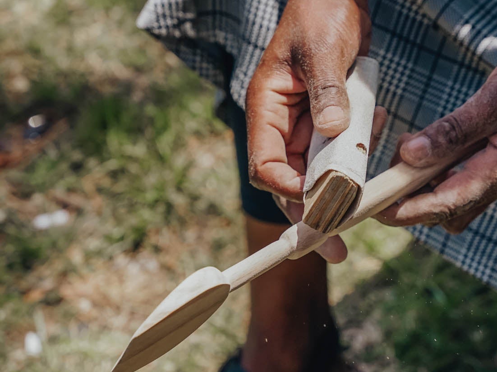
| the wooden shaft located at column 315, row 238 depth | 66.6 cm |
